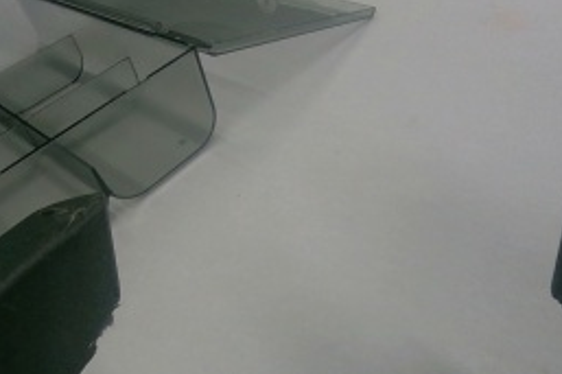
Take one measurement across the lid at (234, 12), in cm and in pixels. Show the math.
Physical span ≈ 15.3 cm
Edges: (88, 12), (372, 12)
Span in the image = 372 - 88 = 284 px
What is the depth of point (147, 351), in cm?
15.1
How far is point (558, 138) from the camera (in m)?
0.187
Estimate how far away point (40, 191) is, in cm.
20.9
